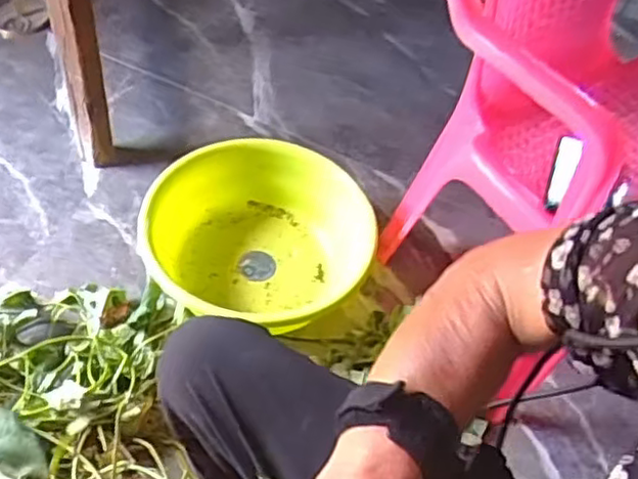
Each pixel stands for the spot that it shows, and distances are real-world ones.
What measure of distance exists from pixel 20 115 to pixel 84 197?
31.1 centimetres

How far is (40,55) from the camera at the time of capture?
60.85 inches

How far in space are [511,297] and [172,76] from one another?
1346mm

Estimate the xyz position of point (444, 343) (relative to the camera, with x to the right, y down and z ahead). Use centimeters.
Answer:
(6.9, 5.8, 39.3)

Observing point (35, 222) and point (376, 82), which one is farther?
point (376, 82)

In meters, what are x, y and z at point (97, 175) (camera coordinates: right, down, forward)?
(-0.424, -0.124, 1.292)

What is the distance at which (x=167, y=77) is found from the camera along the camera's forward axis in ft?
5.216

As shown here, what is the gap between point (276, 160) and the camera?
123.9 centimetres

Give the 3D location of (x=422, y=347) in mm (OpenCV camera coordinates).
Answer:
(59, 62, 401)

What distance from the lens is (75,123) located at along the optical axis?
1.272 m

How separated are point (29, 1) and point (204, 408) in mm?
1504

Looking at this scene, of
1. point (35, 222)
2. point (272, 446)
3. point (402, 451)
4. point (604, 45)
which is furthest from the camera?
point (35, 222)

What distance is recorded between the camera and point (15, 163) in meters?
1.308

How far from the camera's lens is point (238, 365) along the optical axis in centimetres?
56.3

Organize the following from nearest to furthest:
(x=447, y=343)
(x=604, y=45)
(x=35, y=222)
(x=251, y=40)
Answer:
(x=447, y=343)
(x=604, y=45)
(x=35, y=222)
(x=251, y=40)

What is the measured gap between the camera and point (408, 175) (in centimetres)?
136.5

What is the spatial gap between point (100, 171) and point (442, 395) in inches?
41.74

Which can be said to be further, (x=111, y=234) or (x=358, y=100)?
(x=358, y=100)

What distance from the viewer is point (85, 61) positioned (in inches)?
45.84

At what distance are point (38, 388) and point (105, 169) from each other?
20.28 inches

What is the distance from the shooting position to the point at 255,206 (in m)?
1.257

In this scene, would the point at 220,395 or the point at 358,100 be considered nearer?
the point at 220,395

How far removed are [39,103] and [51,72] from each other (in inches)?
3.28
